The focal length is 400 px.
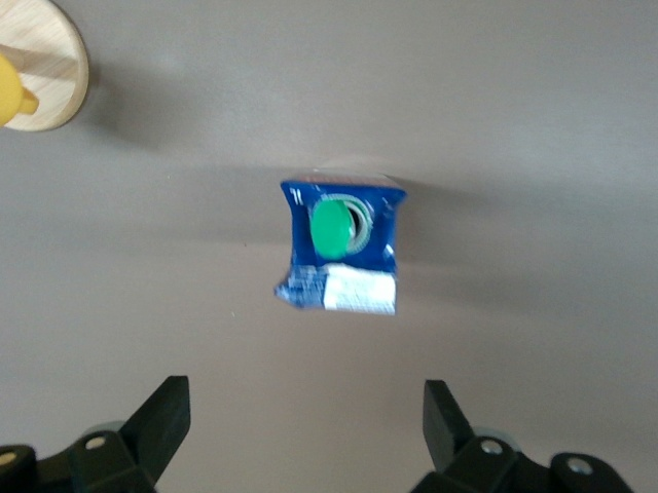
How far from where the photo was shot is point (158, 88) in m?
0.396

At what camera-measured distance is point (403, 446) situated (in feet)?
1.565

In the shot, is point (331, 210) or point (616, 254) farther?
point (616, 254)

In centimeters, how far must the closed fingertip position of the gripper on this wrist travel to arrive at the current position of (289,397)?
32.8

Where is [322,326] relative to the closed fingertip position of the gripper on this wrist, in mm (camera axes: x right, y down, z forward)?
(-1, 22, 282)

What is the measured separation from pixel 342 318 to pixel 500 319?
0.565ft

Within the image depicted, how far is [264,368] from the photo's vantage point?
18.22 inches

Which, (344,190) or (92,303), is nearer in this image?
(344,190)

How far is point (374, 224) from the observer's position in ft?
0.742

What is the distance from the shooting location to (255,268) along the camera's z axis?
0.435 metres

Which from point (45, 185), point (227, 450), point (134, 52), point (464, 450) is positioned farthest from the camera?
point (227, 450)

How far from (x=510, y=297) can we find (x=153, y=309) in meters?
0.397

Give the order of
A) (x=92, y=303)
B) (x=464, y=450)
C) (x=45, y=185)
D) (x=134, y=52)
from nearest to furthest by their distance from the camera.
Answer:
(x=464, y=450) < (x=134, y=52) < (x=45, y=185) < (x=92, y=303)

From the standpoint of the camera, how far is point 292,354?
1.499ft

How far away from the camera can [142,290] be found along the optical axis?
44.8 centimetres

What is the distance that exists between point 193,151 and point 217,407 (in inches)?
11.78

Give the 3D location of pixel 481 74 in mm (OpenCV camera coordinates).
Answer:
(142, -169, 377)

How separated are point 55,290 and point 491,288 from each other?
1.608ft

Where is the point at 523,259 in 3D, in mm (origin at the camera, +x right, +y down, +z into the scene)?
(202, 9, 417)

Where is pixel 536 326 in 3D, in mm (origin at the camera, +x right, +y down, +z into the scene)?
(223, 82, 434)

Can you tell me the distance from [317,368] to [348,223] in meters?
0.290

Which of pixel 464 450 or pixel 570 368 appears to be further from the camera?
pixel 570 368

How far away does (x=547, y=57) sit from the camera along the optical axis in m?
0.371

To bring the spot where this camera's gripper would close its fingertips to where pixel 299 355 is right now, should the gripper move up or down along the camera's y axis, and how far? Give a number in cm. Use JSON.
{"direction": "down", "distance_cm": 5.8}

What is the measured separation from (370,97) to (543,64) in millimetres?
165

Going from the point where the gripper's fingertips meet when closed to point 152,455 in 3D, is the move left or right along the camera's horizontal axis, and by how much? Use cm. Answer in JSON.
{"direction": "left", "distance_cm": 4.5}

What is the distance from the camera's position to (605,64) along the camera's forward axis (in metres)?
0.370
